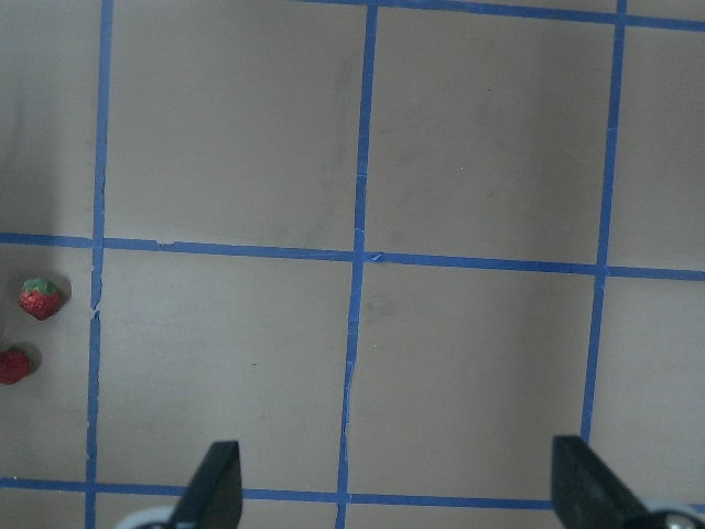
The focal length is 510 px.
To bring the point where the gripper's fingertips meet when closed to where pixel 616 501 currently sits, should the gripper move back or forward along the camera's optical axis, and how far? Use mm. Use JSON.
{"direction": "back", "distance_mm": 50}

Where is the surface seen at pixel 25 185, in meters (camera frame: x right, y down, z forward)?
(-0.301, -0.074, 0.468)

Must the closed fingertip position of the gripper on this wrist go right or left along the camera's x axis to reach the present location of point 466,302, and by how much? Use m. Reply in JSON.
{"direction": "right", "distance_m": 0.095}

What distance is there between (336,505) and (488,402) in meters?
0.178

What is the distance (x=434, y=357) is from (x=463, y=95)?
0.248m

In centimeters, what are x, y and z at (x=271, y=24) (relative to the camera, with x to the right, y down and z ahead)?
(-7.5, -22.0, 46.6)

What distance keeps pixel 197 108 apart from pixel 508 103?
288 mm

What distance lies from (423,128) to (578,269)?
0.200 m

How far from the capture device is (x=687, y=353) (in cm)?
49.8

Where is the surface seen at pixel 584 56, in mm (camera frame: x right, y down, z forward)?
(215, -196, 477)

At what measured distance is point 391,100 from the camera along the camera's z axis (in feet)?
1.555

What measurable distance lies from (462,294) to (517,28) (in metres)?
0.253

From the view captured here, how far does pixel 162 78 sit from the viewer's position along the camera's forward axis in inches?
18.33

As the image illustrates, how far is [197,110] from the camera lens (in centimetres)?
46.8

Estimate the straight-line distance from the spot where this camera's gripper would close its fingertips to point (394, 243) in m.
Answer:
0.333

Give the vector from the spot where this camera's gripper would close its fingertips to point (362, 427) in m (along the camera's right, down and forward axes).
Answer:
(-0.004, 0.097, 0.332)

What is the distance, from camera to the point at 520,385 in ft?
1.625

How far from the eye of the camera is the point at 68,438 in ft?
1.585

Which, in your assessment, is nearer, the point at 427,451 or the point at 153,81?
the point at 153,81

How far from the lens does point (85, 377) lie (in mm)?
480

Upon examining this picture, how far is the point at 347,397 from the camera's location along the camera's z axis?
490 mm

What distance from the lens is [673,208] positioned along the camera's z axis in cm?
48.9

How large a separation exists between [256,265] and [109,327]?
0.490 feet
